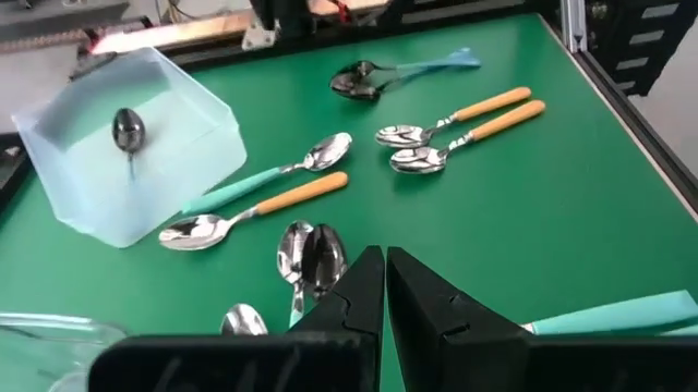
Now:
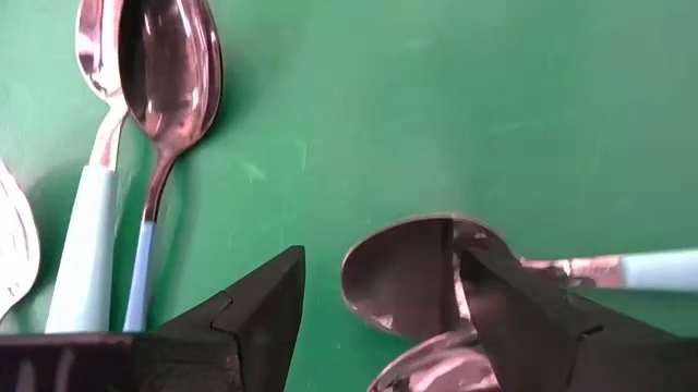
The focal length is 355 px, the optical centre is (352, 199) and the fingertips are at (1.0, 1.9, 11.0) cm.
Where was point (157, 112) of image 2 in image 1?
[321, 285]
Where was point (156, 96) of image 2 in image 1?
[321, 278]
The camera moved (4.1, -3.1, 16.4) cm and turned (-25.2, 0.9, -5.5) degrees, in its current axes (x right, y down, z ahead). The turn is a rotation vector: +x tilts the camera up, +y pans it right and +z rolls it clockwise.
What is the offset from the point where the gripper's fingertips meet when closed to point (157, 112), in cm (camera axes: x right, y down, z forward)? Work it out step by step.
In image 1: (321, 285)
Lens distortion: small
Corrected for the turn = (321, 285) rotated by (25.2, -0.9, 5.5) degrees = (315, 123)
Shift in x = 315 − 157 = 158 px
Pixels from centre = 315 − 352 = -37 px
Depth = (focal length × move right − pixels from centre × move ahead) / shift = (355 × 4.1 − (-37) × 16.4) / 158 = (1455.5 − (-606.8)) / 158 = 2062.3 / 158 = 13.1 cm
Right of the camera = (x − centre x) × depth / focal length = (157 − 352) × 13.1 / 355 = -7.2 cm
Down from the camera = (y − centre y) × depth / focal length = (112 − 199) × 13.1 / 355 = -3.2 cm
From the fingertips = (right, down, depth) − fingertips = (-7.2, -3.2, 13.1) − (1.0, 1.9, 11.0) = (-8.2, -5.1, 2.1) cm
Between the fingers? no
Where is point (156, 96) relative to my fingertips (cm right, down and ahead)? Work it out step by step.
In image 1: (321, 278)
Lens distortion: small
Corrected for the turn = (321, 278) rotated by (25.2, -0.9, 5.5) degrees = (315, 116)
Shift in x = 315 − 156 = 159 px
Pixels from centre = 315 − 352 = -37 px
Depth = (focal length × move right − pixels from centre × move ahead) / shift = (355 × 4.1 − (-37) × 16.4) / 159 = (1455.5 − (-606.8)) / 159 = 2062.3 / 159 = 13.0 cm
Right of the camera = (x − centre x) × depth / focal length = (156 − 352) × 13.0 / 355 = -7.2 cm
Down from the camera = (y − centre y) × depth / focal length = (96 − 199) × 13.0 / 355 = -3.8 cm
From the fingertips = (right, down, depth) − fingertips = (-7.2, -3.8, 13.0) − (1.0, 1.9, 11.0) = (-8.2, -5.7, 2.0) cm
Between the fingers? no
